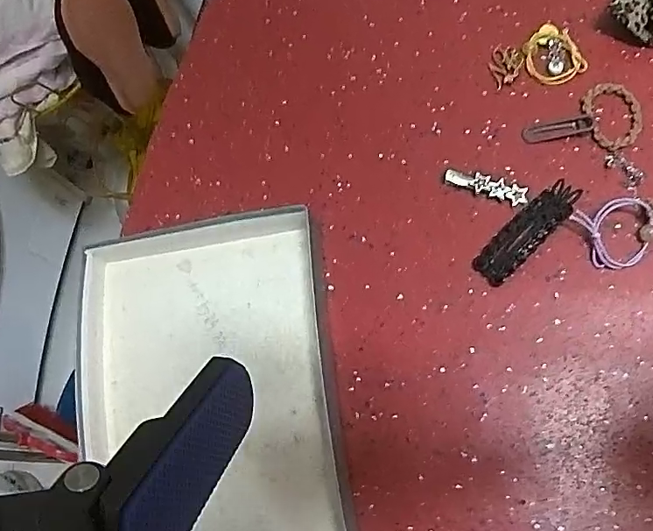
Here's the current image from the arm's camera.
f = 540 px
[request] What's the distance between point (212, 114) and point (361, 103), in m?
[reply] 0.144 m.
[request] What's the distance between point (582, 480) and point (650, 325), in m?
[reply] 0.119 m.
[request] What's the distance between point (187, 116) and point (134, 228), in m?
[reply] 0.114 m.
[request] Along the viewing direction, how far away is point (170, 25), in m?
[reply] 0.769 m.
